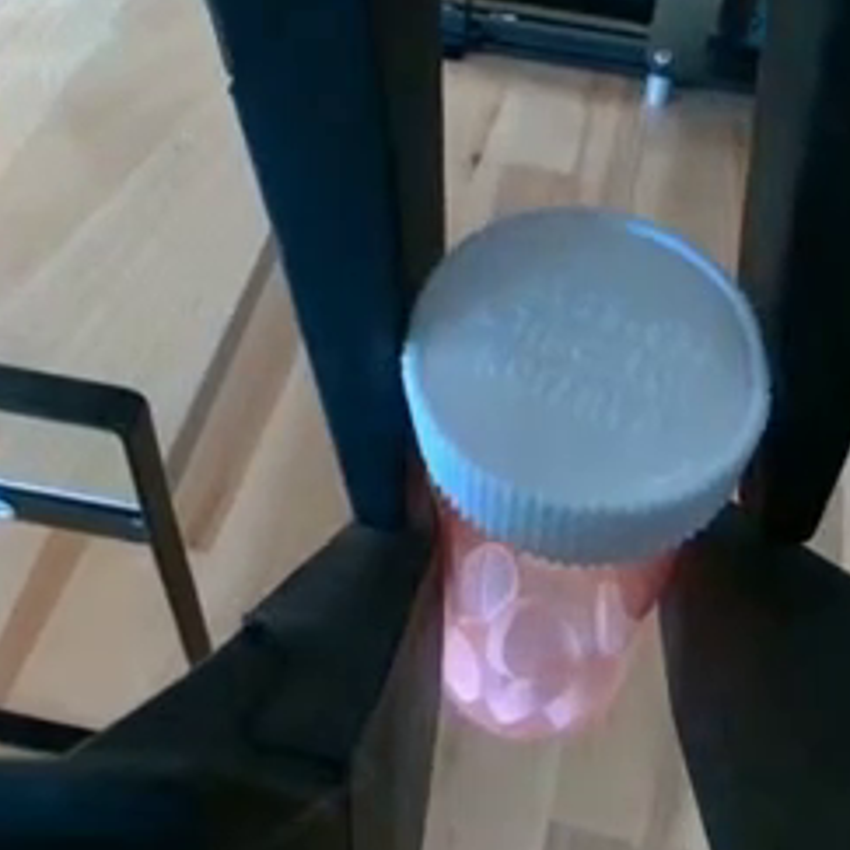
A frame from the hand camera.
How far should the jaws open to grab the white cap at (585, 365)?
Answer:
2.5 centimetres
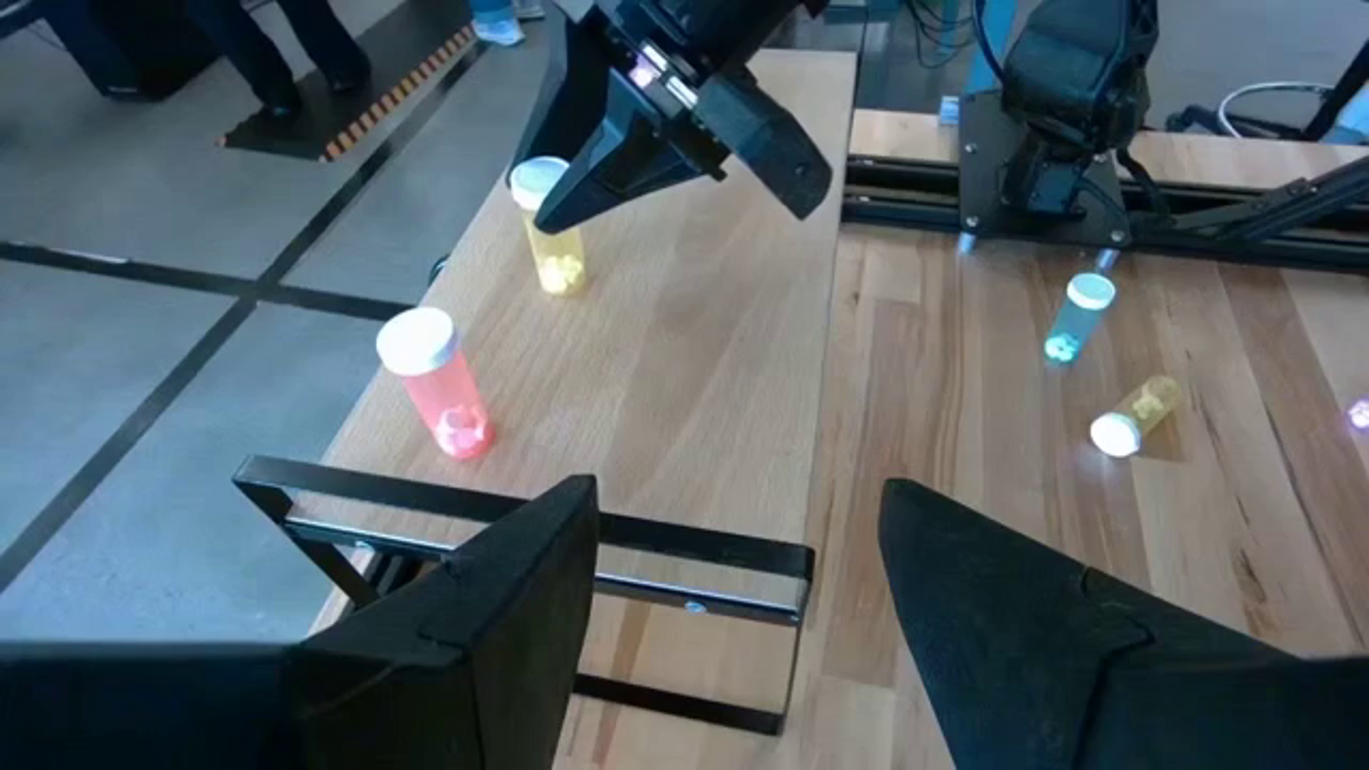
How far should the jaws open to grab the red-pink bottle at (416, 343)?
Answer:
2.2 centimetres
